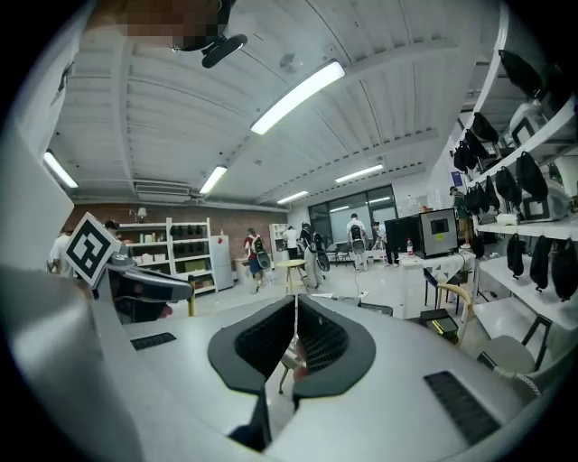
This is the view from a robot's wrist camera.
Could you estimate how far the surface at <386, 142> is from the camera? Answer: About 2227mm
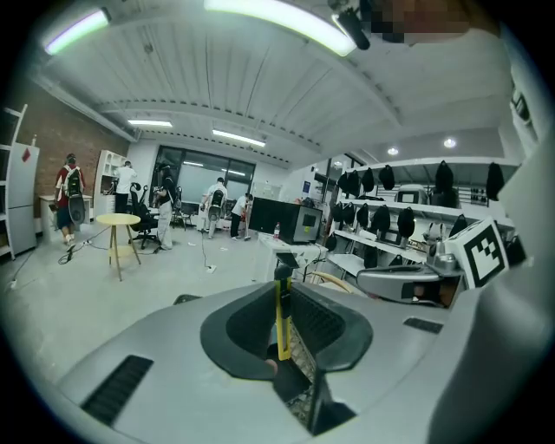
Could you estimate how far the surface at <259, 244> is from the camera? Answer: About 1726mm
